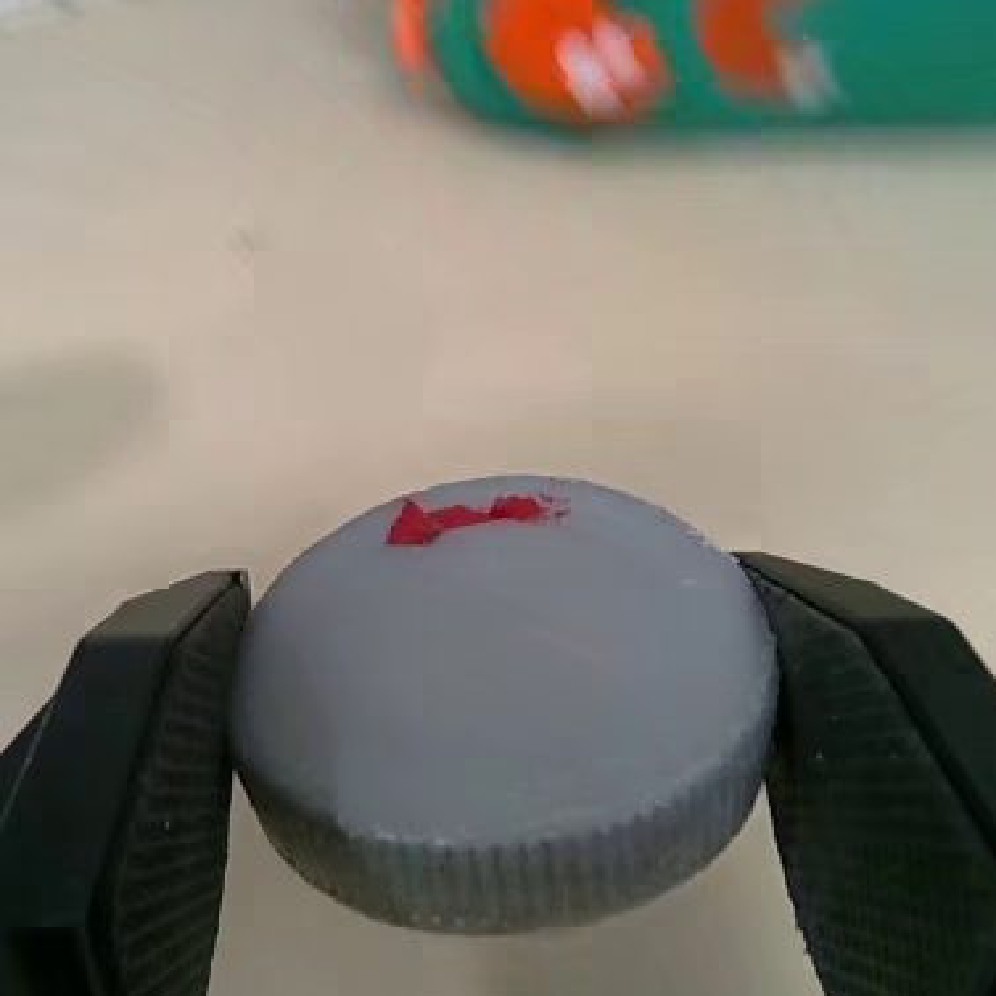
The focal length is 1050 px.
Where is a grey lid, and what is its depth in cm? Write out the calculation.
Location: (503, 725)
Opposite edges: (236, 705), (772, 705)
Size in the image = 772 - 236 = 536 px
Physical size ≈ 4.3 cm
Distance = focal length · physical size / size in the image = 1050 · 4.3 / 536 = 8.4 cm
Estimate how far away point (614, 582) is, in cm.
9.2
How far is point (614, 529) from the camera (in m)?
0.097
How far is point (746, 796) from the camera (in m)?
0.079
